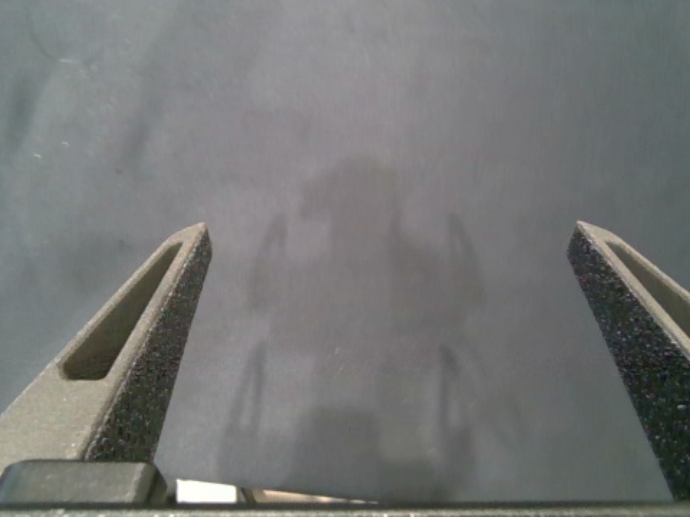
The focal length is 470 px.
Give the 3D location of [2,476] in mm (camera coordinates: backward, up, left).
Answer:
(-62, -29, 45)

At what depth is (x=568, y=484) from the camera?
0.797 ft

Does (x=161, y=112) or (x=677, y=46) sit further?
(x=677, y=46)

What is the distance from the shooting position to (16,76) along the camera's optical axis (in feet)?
0.958

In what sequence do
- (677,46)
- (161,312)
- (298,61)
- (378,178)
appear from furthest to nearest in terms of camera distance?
(677,46), (298,61), (378,178), (161,312)

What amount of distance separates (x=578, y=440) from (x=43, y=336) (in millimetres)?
293

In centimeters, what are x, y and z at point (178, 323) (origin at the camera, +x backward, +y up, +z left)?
(-10.4, -1.5, 3.7)

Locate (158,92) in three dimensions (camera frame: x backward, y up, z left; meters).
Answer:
(-0.295, 0.105, 0.118)

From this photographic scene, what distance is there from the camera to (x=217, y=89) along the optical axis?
0.977 feet

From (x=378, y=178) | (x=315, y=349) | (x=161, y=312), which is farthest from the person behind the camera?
(x=378, y=178)

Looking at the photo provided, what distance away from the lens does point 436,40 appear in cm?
32.0

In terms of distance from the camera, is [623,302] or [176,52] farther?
[176,52]

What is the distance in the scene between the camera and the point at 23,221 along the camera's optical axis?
0.266 meters

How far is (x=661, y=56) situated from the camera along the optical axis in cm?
32.8

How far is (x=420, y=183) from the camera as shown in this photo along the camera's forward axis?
28.8 cm

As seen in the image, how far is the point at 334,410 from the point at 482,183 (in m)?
0.163

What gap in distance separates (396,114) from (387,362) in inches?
6.21

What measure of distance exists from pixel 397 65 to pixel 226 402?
23.7 cm

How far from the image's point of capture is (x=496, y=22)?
1.076 feet

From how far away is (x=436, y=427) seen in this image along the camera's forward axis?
24.8cm

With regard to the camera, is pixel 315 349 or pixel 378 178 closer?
pixel 315 349

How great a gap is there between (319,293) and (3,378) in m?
0.170

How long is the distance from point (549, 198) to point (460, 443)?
157 millimetres
